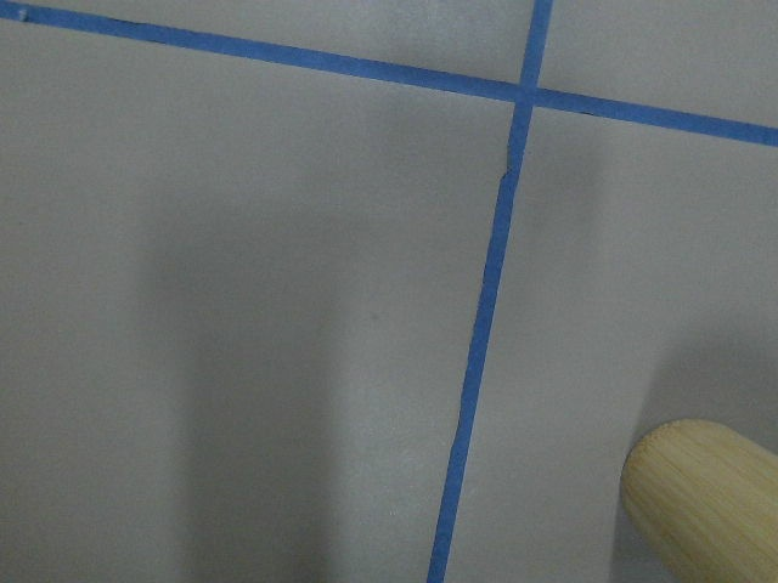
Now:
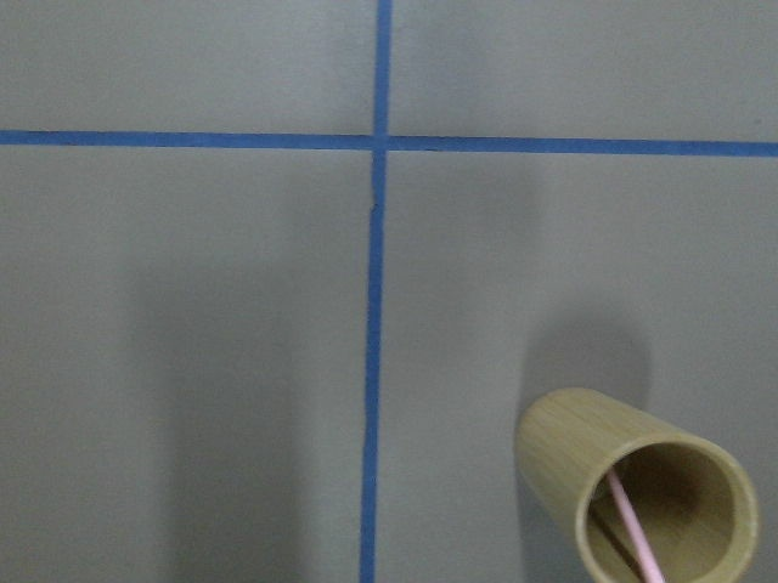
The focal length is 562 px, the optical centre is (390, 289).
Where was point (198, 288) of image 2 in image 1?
[287, 241]
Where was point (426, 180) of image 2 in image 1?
[574, 149]
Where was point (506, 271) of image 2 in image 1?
[650, 272]
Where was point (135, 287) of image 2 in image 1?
[215, 230]
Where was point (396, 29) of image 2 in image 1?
out of view
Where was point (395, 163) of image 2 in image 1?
[541, 123]
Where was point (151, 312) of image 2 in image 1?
[230, 262]
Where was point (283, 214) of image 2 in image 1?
[398, 167]
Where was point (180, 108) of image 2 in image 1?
[291, 20]
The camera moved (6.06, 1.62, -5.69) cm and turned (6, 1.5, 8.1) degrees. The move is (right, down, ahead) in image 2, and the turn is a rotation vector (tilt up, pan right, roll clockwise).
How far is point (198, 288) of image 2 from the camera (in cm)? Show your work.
Same point in image 1: (287, 241)
Lens distortion: small
Corrected for the turn = (287, 241) rotated by (-6, -1.5, -8.1) degrees = (270, 316)
Disparity in x = 270 - 198 = 72 px
Pixels from centre = 270 - 390 = -120 px
Depth = (focal length · move right - pixels from centre · move ahead) / disparity = (562 · 6.06 - (-120) · (-5.69)) / 72 = (3405.72 - 682.8) / 72 = 2722.92 / 72 = 37.8 cm
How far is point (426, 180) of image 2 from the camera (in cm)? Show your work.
Same point in image 1: (574, 149)
Lens distortion: small
Corrected for the turn = (574, 149) rotated by (-6, -1.5, -8.1) degrees = (537, 188)
Disparity in x = 537 - 426 = 111 px
Pixels from centre = 537 - 390 = 147 px
Depth = (focal length · move right - pixels from centre · move ahead) / disparity = (562 · 6.06 - 147 · (-5.69)) / 111 = (3405.72 - (-836.43)) / 111 = 4242.15 / 111 = 38.2 cm
